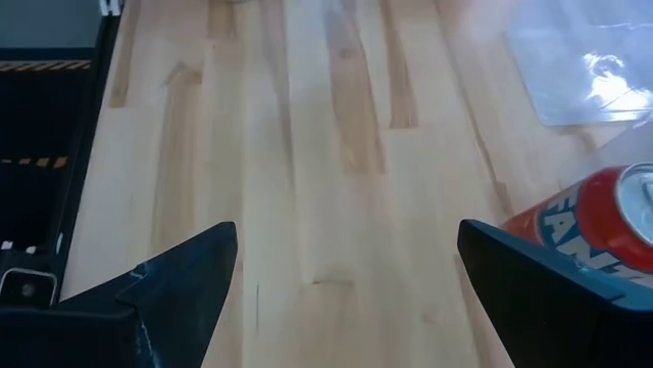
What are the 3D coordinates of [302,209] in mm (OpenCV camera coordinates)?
(-19, 23, 293)

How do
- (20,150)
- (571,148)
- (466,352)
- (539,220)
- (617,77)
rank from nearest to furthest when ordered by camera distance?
(539,220), (466,352), (571,148), (617,77), (20,150)

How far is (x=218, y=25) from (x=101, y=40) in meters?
0.13

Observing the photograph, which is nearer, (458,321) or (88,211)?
(458,321)

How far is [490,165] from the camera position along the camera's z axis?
1.047 feet

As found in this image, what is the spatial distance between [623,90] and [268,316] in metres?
0.44

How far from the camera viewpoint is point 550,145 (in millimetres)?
331

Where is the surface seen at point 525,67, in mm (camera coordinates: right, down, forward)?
(228, -130, 371)

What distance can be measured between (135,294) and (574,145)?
0.40 m

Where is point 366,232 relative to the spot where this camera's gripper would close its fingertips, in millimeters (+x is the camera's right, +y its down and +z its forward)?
(27, 24, 178)

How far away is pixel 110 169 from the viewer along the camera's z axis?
0.30 meters

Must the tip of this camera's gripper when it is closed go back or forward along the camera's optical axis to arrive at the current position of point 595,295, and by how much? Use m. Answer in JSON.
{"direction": "back", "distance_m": 0.049}

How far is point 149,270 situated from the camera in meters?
0.07

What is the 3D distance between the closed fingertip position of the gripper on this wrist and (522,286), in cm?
4.8

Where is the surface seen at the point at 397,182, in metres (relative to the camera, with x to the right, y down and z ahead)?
(0.068, -0.001, 0.307)

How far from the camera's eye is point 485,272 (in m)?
0.09

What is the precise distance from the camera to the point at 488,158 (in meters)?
0.32

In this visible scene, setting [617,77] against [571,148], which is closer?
[571,148]

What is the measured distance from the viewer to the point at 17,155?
1.19m

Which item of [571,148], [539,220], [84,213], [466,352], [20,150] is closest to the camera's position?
[539,220]

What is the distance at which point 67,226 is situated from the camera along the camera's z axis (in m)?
0.28

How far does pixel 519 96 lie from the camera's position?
0.35 m

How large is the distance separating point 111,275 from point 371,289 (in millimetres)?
209

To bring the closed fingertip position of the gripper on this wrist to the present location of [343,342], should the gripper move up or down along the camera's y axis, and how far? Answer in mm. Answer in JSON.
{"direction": "down", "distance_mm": 103}

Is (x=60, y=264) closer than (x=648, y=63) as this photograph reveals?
Yes

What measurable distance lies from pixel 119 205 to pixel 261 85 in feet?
0.58

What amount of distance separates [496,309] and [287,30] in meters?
0.37
